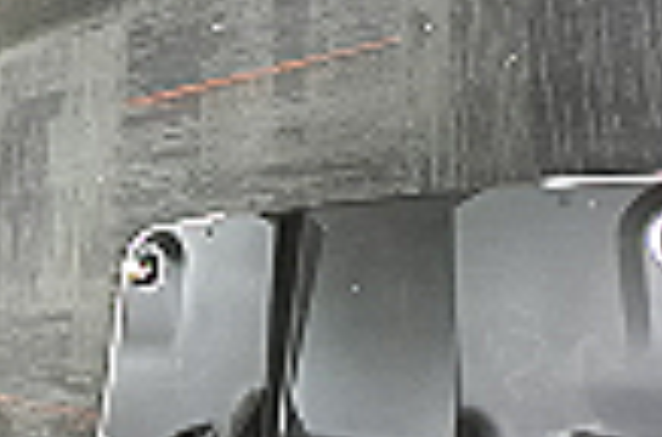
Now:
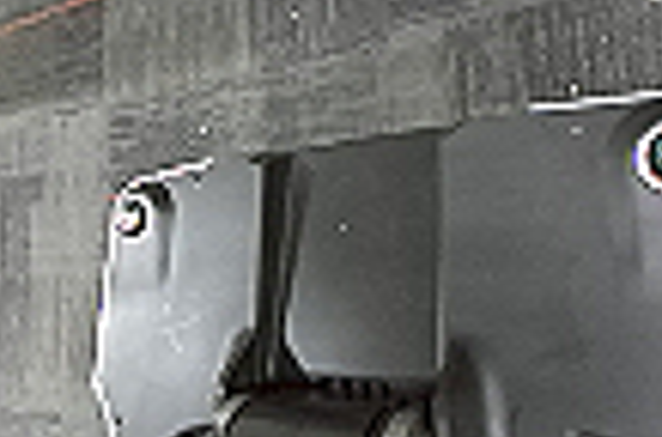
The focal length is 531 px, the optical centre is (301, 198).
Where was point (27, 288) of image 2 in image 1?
[43, 198]
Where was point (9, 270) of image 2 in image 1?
[26, 184]
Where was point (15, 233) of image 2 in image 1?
[33, 150]
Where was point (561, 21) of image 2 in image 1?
out of view
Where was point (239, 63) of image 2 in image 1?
out of view
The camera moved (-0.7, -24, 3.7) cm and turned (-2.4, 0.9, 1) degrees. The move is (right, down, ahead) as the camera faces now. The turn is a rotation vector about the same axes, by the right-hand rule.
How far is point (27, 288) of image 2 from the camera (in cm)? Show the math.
Same point in image 1: (43, 198)
Lens distortion: small
With the camera's turn undone = (43, 198) rotated by (2.4, -0.9, -1) degrees = (32, 180)
Disparity in y = 180 − 288 = -108 px
Pixels from centre = 180 − 198 = -18 px
Depth = (focal length × move down − pixels from centre × move ahead) ÷ disparity = (531 × (-24) − (-18) × 3.7) ÷ (-108) = (-12744 − (-66.6)) ÷ (-108) = -12677.4 ÷ (-108) = 117.4 cm
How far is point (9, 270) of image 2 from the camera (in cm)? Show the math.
Same point in image 1: (26, 184)
Lens distortion: small
With the camera's turn undone = (26, 184) rotated by (2.4, -0.9, -1) degrees = (14, 166)
Disparity in y = 166 − 270 = -104 px
Pixels from centre = 166 − 198 = -32 px
Depth = (focal length × move down − pixels from centre × move ahead) ÷ disparity = (531 × (-24) − (-32) × 3.7) ÷ (-104) = (-12744 − (-118.4)) ÷ (-104) = -12625.6 ÷ (-104) = 121.4 cm
